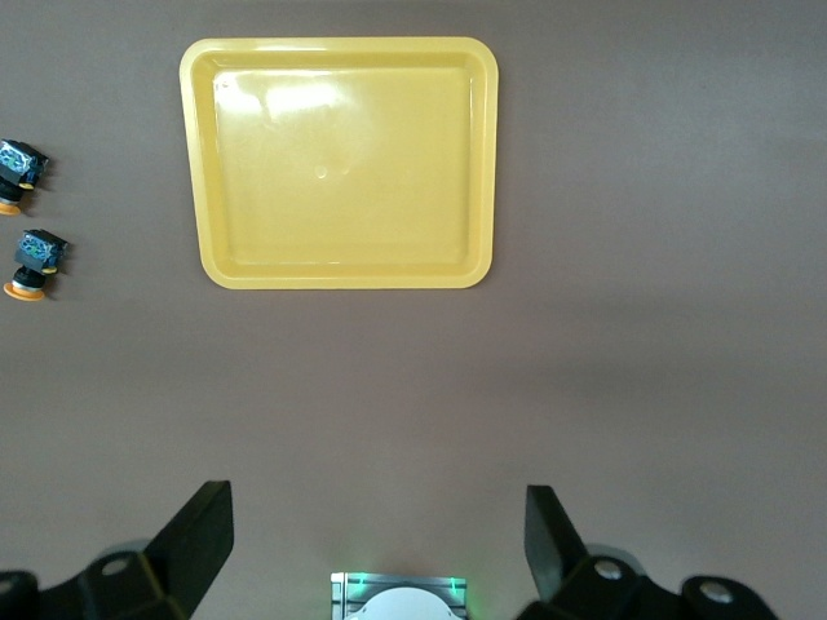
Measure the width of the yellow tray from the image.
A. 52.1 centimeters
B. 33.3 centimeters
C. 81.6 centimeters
B. 33.3 centimeters
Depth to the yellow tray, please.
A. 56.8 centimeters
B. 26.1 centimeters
A. 56.8 centimeters
